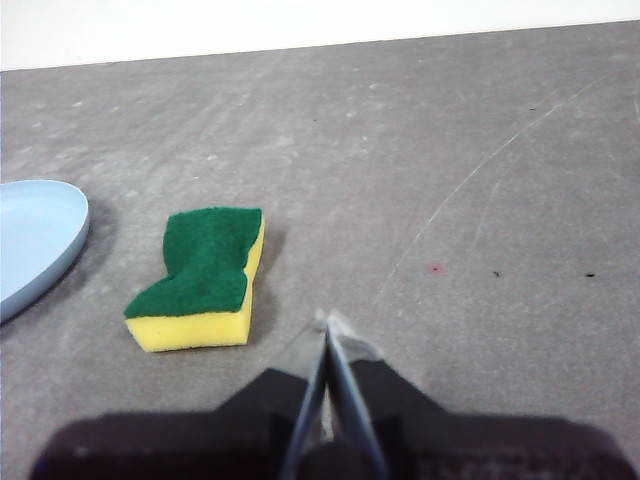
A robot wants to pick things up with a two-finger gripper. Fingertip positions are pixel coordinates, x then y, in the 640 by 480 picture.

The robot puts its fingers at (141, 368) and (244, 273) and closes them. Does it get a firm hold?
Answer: No

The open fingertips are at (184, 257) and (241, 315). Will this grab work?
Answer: No

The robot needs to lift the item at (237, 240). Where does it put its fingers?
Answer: [[153, 275], [270, 283]]

